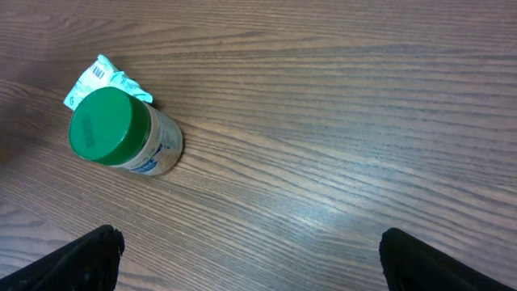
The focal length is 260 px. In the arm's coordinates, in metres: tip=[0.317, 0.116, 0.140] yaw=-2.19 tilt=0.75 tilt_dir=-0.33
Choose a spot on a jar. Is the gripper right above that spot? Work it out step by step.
Jar: pixel (124, 137)
Spot straight below the gripper: (298, 229)
Gap right in the picture ≈ -0.128 m
Gap up in the picture ≈ 0.070 m
Picture right, in the arm's axes = (cos(yaw), sin(yaw)) = (cos(-2.19), sin(-2.19)) = (-0.580, -0.814)
Picture up, in the arm's axes = (-sin(yaw), cos(yaw)) = (0.814, -0.580)
Move = gap right · picture right + gap up · picture up = -0.128 · (-0.580, -0.814) + 0.070 · (0.814, -0.580) = (0.131, 0.064) m
Goal = tip + move = (0.317, 0.116) + (0.131, 0.064) = (0.448, 0.180) m
Distance to move = √(0.131² + 0.064²) = 0.146 m
Lined up (within 0.02 m)? 0.146 ≥ 0.02, so no
